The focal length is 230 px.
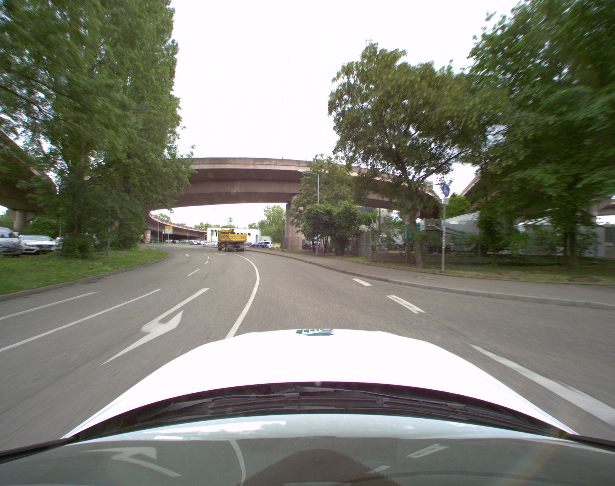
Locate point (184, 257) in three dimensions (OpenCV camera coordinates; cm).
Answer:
(-1364, 167, 2455)

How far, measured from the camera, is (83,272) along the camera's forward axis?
35.9 ft

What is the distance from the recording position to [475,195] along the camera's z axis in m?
11.8

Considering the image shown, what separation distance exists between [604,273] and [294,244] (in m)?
31.1

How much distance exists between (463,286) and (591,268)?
10.8m

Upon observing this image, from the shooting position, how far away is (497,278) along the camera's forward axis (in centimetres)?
868

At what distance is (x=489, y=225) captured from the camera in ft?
48.7

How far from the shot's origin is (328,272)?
1139 cm

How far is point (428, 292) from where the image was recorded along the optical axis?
6.86 metres

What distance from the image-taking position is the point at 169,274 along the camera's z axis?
37.8 ft

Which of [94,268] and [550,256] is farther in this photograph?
[550,256]

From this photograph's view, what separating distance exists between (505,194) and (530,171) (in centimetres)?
132

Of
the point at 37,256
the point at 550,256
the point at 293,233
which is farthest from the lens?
the point at 293,233

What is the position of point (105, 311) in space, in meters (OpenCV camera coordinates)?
(-4.77, 1.60, 5.33)

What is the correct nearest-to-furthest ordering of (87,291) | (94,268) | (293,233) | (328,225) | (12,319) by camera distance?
(12,319)
(87,291)
(94,268)
(328,225)
(293,233)

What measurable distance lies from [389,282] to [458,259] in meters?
11.2

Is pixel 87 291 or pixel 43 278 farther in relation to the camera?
pixel 43 278

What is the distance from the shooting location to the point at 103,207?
13414 millimetres

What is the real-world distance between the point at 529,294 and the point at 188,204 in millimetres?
45983

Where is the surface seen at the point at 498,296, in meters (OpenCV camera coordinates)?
(4.96, 1.43, 6.10)

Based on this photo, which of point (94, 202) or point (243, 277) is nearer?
point (243, 277)

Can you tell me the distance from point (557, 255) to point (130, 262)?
94.4 feet

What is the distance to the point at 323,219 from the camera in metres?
20.5
